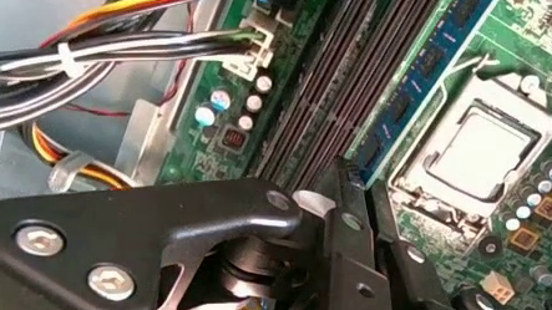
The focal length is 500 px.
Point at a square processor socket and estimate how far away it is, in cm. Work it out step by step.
Location: (486, 140)
Edges: (438, 199), (522, 91)
Apparent size = sqrt((522 - 438)^2 + (199 - 91)^2) = 137 px
Physical size: about 5.6 cm
Distance from the camera = focal length * physical size / apparent size = 500 * 5.6 / 137 = 20.4 cm
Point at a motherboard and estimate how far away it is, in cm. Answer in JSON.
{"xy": [522, 90], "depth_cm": 19.8}
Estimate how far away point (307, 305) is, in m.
0.102
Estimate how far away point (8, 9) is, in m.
0.199
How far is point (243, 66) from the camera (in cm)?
17.2
